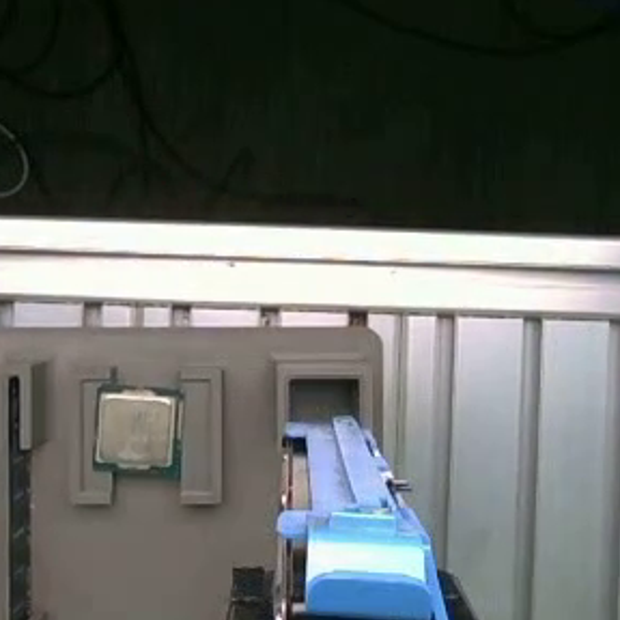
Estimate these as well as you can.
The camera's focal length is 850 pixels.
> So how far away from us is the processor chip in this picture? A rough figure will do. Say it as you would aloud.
fourteen inches
